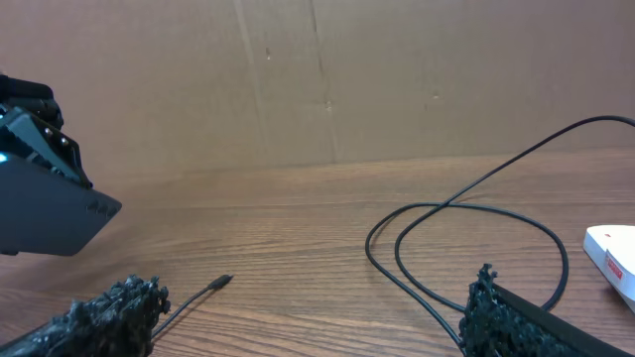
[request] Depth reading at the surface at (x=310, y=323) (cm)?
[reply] I'd estimate 31.3 centimetres.
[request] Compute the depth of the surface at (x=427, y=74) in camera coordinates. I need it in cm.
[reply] Depth: 54.0 centimetres.
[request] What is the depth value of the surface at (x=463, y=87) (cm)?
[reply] I'd estimate 53.4 centimetres.
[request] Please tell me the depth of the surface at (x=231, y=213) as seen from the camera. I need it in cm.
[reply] Looks like 54.4 centimetres.
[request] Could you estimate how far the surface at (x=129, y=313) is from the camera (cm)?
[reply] Approximately 8.0 centimetres.
